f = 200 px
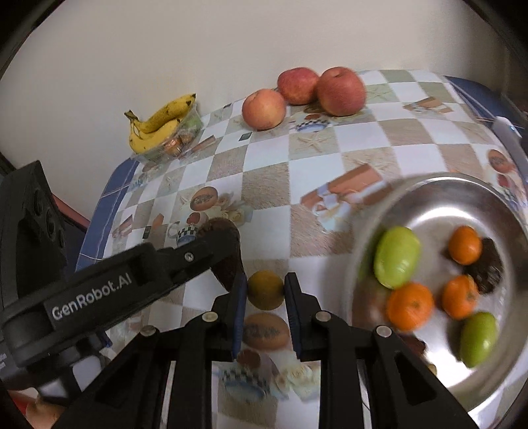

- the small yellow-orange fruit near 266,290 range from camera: 11.6 centimetres
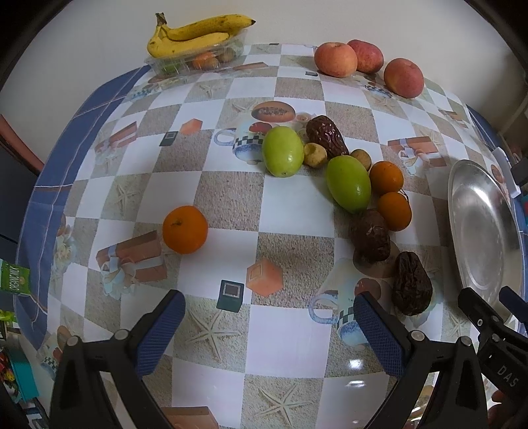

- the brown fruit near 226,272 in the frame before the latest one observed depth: 13.2 centimetres
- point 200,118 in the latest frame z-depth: 22.1 centimetres
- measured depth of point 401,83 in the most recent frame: 21.0 centimetres
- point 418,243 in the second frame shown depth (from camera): 16.5 centimetres
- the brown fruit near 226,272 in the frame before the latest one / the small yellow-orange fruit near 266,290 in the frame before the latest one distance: 3.2 centimetres
